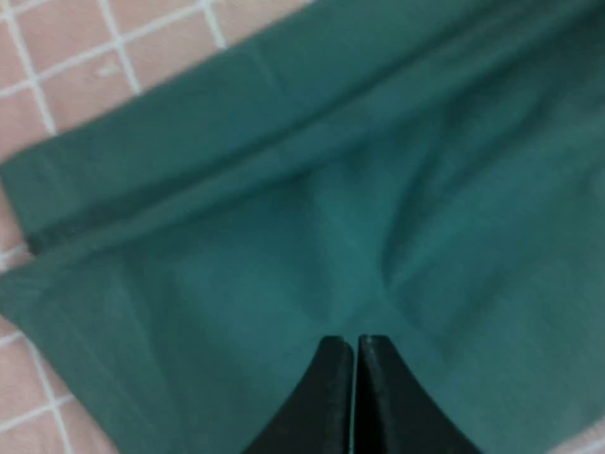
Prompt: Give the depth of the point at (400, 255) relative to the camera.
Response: 0.261 metres.

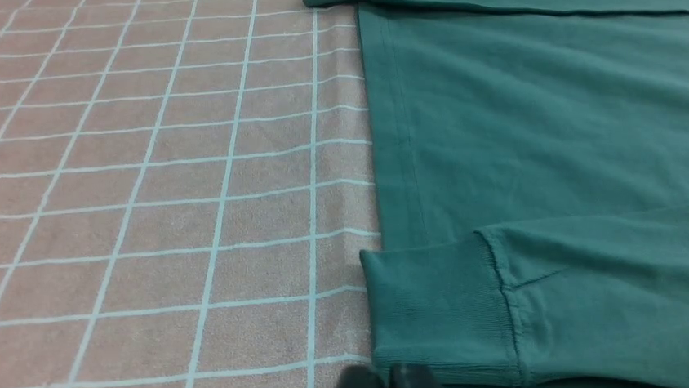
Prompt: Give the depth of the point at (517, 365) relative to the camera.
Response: 0.278 metres.

